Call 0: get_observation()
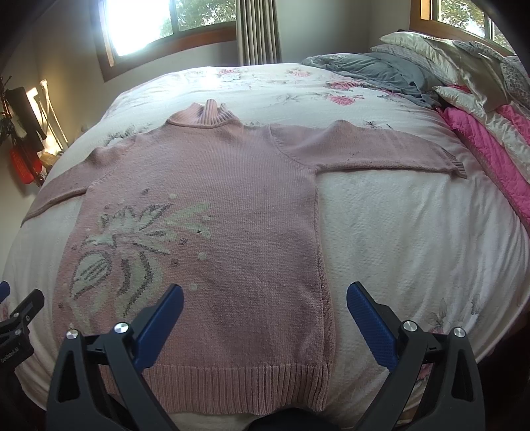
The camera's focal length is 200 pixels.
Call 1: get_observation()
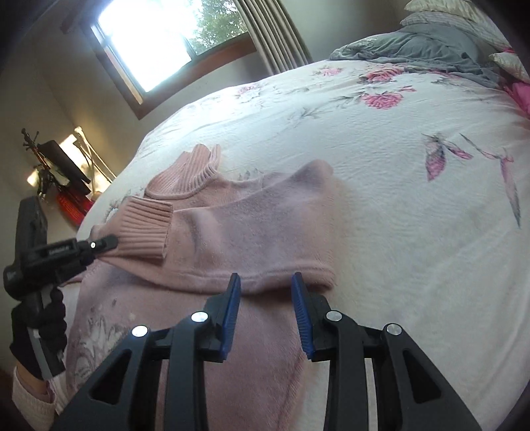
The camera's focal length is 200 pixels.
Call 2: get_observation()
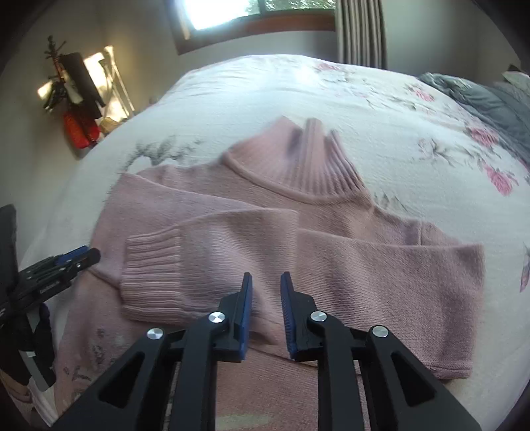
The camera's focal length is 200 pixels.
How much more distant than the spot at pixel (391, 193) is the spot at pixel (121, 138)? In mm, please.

141

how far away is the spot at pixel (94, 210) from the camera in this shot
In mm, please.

251

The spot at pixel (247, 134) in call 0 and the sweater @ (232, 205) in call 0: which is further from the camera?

spot at pixel (247, 134) in call 0

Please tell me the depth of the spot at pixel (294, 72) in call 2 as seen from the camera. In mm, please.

553

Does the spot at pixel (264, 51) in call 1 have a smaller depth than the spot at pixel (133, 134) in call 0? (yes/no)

no

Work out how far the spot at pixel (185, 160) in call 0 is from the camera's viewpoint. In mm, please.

356

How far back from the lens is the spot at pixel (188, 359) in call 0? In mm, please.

196

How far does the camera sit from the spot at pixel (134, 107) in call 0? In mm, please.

571

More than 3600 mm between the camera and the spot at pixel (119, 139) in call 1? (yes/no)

no

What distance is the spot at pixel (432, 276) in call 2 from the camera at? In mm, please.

155

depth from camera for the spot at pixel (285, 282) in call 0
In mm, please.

245

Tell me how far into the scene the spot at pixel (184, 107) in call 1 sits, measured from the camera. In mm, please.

882

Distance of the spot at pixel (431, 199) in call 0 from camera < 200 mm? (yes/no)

no

